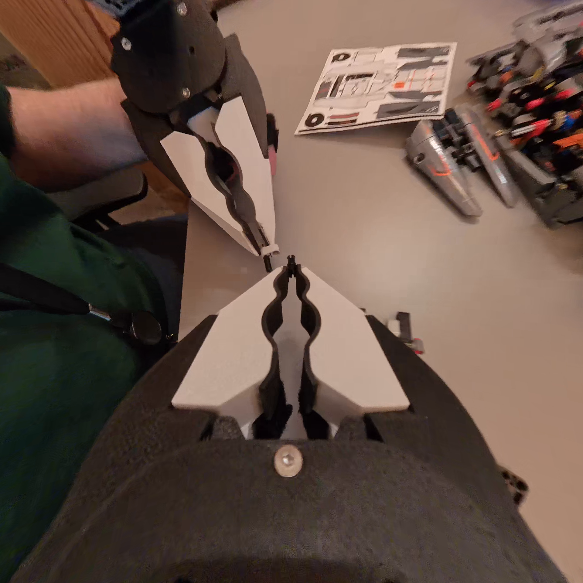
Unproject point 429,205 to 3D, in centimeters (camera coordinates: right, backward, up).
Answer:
(12.4, -22.1, 7.8)

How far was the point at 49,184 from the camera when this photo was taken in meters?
0.283

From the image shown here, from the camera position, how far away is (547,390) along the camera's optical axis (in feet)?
0.515

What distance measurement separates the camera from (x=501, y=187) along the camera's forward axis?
20.8 centimetres

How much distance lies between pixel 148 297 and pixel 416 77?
14.63 inches

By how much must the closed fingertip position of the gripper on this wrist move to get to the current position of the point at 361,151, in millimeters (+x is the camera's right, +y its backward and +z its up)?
(74, -107, 133)

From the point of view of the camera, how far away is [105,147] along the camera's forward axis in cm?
27.0

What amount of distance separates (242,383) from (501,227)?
242mm

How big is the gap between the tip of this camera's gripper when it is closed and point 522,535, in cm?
13.0

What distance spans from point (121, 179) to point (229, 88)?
36.0 centimetres

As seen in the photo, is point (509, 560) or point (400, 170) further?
point (400, 170)

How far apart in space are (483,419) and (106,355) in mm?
267

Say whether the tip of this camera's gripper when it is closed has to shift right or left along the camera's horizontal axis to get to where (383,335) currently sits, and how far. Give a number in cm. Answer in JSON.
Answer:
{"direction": "right", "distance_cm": 3.2}

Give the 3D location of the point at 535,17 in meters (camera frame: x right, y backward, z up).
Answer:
(0.202, -0.203, 0.227)

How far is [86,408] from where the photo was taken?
6.47 inches

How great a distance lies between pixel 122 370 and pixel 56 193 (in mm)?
429

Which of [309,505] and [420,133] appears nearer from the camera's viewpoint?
[309,505]

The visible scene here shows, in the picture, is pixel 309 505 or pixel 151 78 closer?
pixel 309 505

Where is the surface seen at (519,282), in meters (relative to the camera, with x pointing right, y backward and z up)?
(0.171, -0.183, 0.007)

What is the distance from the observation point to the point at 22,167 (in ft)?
0.842

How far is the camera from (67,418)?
0.506ft

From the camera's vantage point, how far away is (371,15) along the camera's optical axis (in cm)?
34.3

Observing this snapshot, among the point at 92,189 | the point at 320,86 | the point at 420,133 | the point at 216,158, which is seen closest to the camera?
the point at 216,158

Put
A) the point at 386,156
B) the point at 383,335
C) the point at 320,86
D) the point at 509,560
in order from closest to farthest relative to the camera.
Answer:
1. the point at 509,560
2. the point at 383,335
3. the point at 386,156
4. the point at 320,86

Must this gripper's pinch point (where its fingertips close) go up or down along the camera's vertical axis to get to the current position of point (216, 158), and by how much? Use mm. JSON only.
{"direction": "up", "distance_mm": 98}

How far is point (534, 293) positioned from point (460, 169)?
0.126 meters

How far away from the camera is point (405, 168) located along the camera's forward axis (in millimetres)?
240
